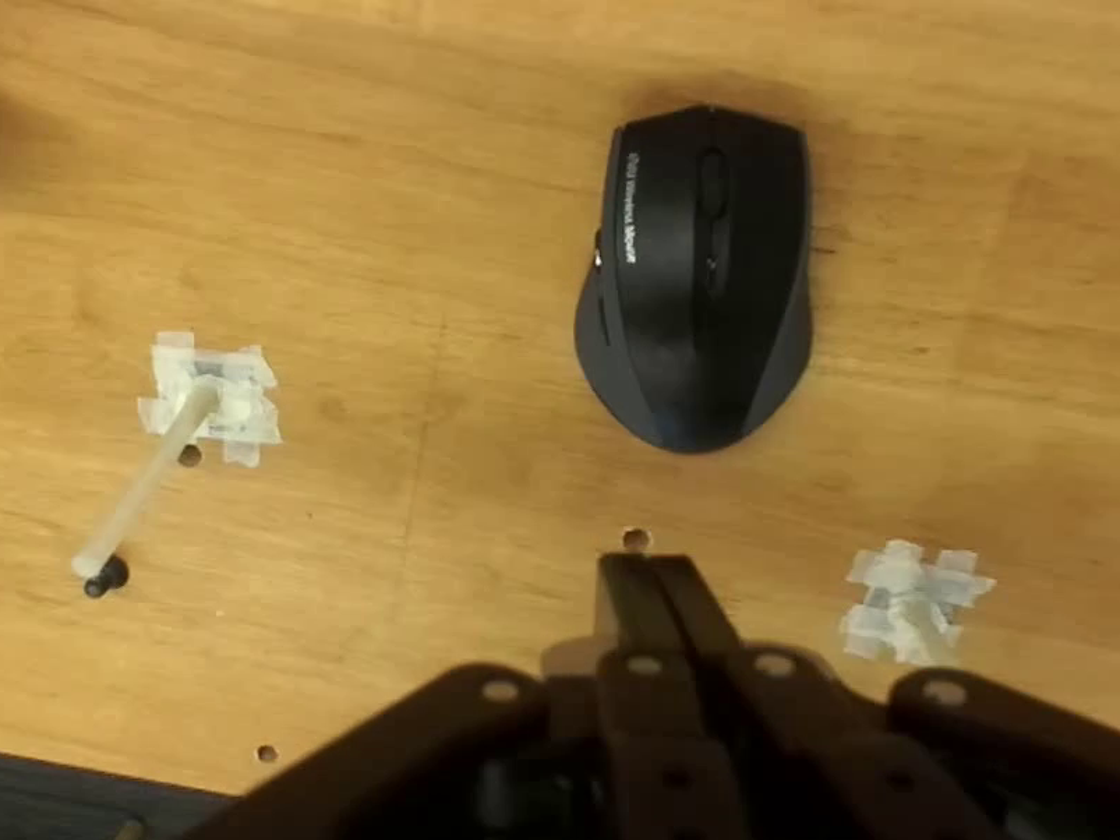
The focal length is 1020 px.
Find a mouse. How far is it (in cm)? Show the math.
Position in the image: (695, 295)
Edge pixels: (693, 106), (693, 452)
Size in the image = 452 - 106 = 346 px
Actual size ≈ 10.3 cm
Distance = focal length * actual size / size in the image = 1020 * 10.3 / 346 = 30.4 cm
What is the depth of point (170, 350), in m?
0.340
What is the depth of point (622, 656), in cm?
13.0
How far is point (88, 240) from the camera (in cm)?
32.6
